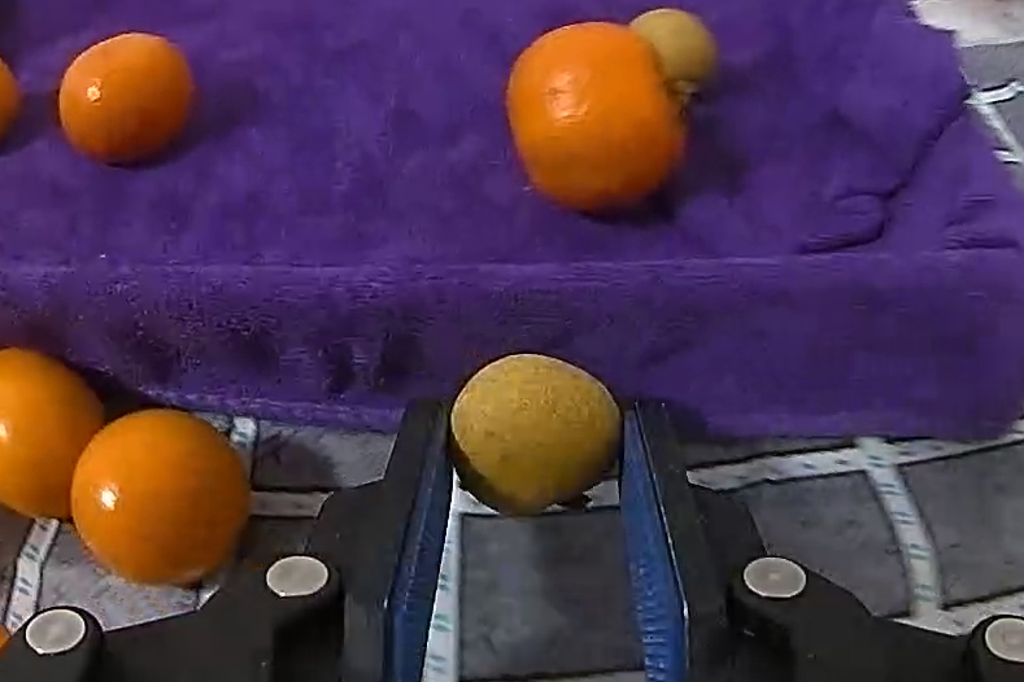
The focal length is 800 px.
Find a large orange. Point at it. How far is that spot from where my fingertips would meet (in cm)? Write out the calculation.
Where the fingertips would meet: pixel (542, 443), depth: about 12.9 cm
Large orange: pixel (588, 104), depth: about 16.7 cm
Ahead = object depth - fingertip depth = 16.7 - 12.9 = 3.8 cm
Right of the fingertips: about 1.0 cm
Down from the fingertips: about -6.2 cm
Straight-line distance = sqrt(ahead^2 + right^2 + down^2) = sqrt(3.8^2 + 1.0^2 + (-6.2)^2) = 7.3 cm
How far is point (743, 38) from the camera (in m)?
0.240
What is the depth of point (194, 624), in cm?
6.7
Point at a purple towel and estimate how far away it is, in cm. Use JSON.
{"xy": [343, 237], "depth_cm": 18.5}
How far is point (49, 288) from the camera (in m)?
0.134
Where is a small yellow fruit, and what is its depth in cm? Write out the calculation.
Pixel: (531, 425)
Edges: (452, 434), (619, 434)
Size in pixels = 619 - 452 = 167 px
True size: about 2.4 cm
Distance from the camera = focal length * true size / size in pixels = 800 * 2.4 / 167 = 11.5 cm
